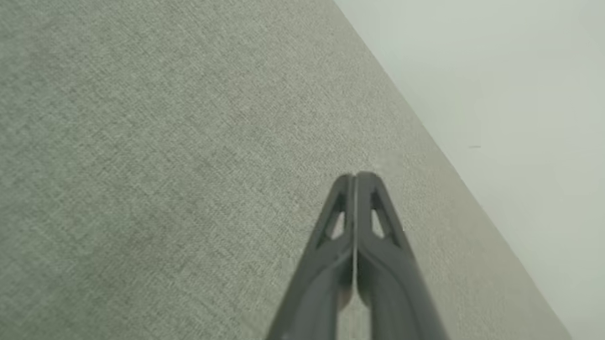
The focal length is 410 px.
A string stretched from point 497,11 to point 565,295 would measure 55.7 cm.
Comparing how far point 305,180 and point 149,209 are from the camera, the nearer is point 149,209.
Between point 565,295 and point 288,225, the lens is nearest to point 288,225.
